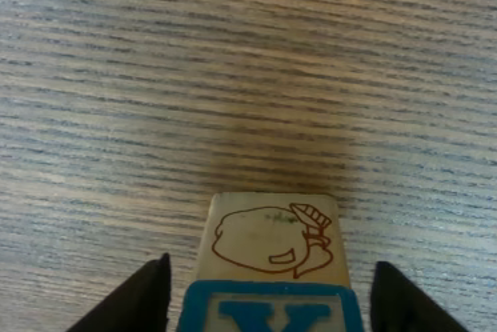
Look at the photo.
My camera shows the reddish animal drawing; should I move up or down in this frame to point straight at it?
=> Up
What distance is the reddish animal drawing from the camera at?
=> About 8.7 centimetres
